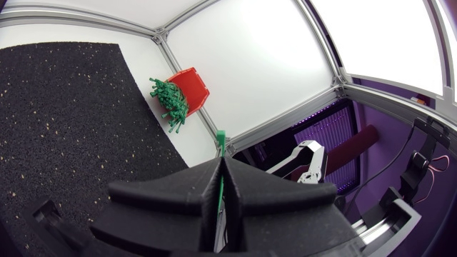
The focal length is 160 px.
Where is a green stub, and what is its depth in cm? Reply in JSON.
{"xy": [167, 92], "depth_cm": 43.2}
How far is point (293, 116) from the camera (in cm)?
78.1
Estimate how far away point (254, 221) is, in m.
0.034
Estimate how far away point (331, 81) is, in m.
0.727
